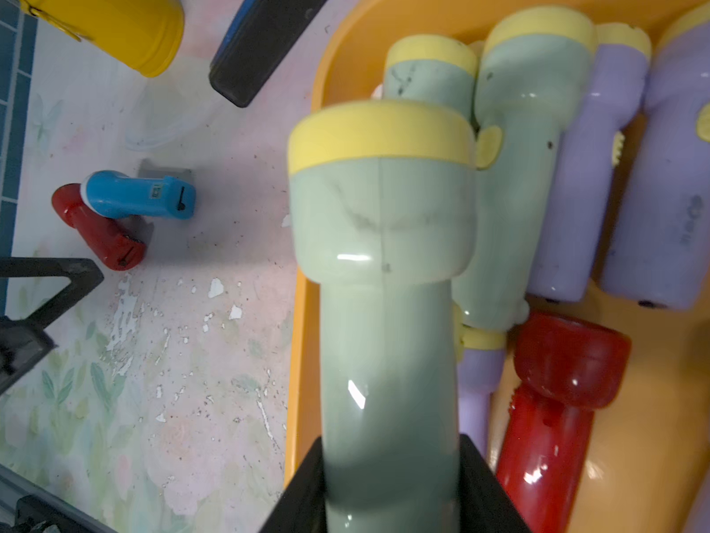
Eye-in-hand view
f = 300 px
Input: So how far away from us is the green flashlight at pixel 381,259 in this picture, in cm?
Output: about 6.3 cm
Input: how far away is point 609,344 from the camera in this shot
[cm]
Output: about 11.5 cm
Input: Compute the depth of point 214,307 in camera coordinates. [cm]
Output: about 30.8 cm
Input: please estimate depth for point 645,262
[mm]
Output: about 118 mm
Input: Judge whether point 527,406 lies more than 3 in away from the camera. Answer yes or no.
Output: yes
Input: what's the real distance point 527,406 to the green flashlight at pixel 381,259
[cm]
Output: about 12.1 cm
